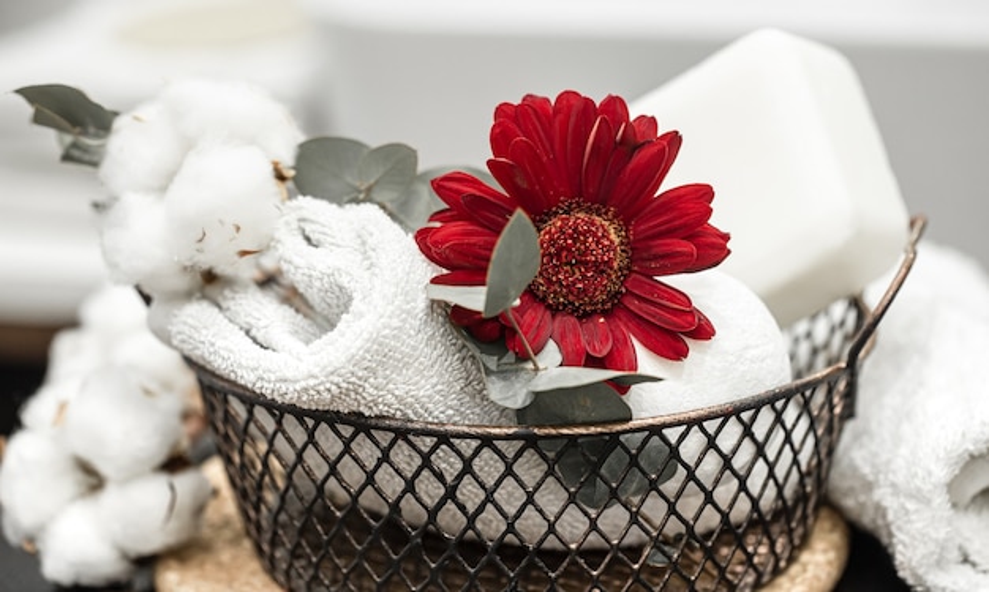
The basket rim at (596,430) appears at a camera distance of 20.7in.
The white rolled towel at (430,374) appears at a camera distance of 21.3in.
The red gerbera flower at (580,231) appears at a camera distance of 21.1in.
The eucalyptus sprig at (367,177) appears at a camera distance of 23.4in.
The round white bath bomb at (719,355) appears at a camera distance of 21.8in.
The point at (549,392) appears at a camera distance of 20.8in.
